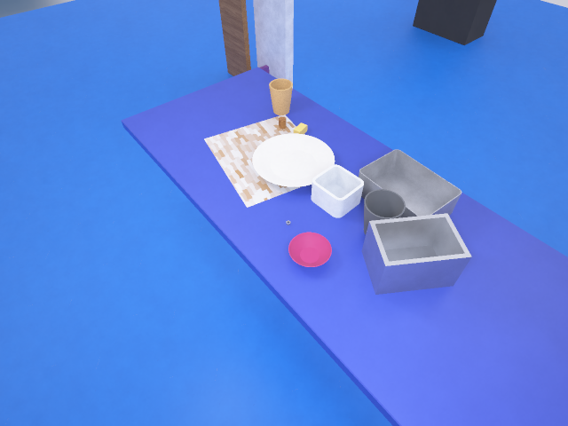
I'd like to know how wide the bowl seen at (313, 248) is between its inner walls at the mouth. 8.7 centimetres
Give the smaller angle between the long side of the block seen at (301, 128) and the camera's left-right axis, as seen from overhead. 56°
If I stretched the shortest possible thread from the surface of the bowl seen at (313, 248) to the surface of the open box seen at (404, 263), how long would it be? 6.8 centimetres
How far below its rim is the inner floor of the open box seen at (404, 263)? 9.1 centimetres
